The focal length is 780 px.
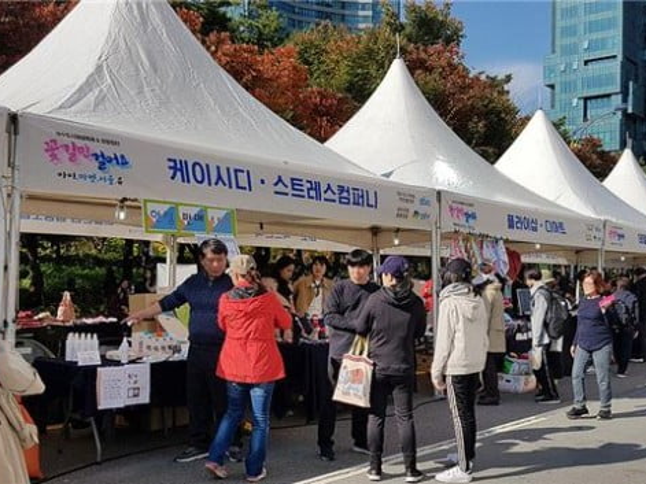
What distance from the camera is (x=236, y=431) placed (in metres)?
6.05

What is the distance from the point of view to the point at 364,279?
6.20 meters

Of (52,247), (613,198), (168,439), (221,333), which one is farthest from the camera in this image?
(52,247)

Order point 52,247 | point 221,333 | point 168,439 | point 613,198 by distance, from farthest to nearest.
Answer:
point 52,247 > point 613,198 > point 168,439 > point 221,333

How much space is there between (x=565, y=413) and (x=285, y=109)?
11293 mm

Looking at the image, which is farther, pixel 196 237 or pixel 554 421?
pixel 554 421

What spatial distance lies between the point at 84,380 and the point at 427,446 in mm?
3028

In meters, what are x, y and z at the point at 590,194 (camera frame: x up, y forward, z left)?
(0.86, 13.88, -4.81)

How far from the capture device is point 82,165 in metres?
5.71

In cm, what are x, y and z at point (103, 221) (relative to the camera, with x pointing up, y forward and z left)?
(25, 959, 266)

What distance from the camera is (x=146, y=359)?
21.2 ft

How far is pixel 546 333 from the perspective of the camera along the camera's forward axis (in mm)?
9249

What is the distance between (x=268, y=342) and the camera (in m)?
5.48

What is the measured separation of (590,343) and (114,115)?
5.27m

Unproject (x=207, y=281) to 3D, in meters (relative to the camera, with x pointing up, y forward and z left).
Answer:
(-0.30, 6.02, 0.88)

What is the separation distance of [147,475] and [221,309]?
1469 mm

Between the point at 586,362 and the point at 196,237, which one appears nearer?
the point at 196,237

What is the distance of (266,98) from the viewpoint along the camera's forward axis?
17356 mm

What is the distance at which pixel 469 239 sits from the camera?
10386 mm

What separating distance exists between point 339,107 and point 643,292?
363 inches

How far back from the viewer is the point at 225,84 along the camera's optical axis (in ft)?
27.0

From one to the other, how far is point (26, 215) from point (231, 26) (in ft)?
55.1

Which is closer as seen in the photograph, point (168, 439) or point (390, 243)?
point (168, 439)
